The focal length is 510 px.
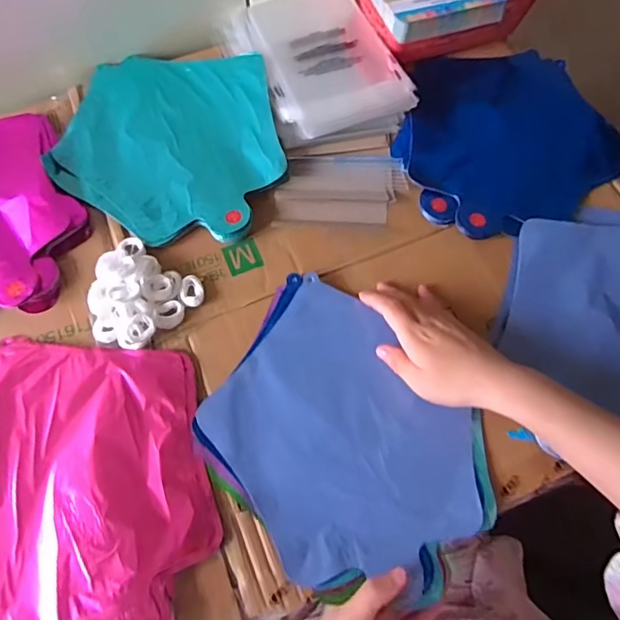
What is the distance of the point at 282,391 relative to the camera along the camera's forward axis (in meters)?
0.452

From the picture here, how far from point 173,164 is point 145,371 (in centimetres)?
22.2

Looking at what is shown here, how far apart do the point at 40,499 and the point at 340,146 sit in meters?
0.438

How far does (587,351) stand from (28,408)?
50.3 centimetres

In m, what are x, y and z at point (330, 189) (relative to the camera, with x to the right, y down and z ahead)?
(0.021, -0.126, 0.532)

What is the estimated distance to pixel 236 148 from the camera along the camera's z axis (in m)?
0.535

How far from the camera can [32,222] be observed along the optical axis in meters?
0.504

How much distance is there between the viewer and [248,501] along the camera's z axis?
0.428 metres

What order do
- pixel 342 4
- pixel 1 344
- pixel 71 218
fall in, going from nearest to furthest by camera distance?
pixel 1 344 → pixel 71 218 → pixel 342 4

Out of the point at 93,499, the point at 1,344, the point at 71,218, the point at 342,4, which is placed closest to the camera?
the point at 93,499

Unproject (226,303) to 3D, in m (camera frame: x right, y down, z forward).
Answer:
(-0.080, -0.006, 0.485)

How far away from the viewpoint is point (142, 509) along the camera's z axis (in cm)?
41.2

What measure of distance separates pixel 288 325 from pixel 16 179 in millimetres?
326

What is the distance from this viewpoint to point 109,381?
44.6 cm

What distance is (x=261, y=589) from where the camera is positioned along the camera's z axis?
41.3 centimetres

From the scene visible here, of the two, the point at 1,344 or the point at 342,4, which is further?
the point at 342,4

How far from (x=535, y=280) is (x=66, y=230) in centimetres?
46.5

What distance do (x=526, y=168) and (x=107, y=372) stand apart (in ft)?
1.529

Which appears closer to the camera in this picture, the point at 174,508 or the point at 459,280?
the point at 174,508

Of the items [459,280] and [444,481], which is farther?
[459,280]

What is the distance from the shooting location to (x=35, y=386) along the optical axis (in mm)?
445

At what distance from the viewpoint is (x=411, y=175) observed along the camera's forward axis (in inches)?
21.06

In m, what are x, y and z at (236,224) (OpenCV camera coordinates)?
(-0.071, -0.083, 0.494)
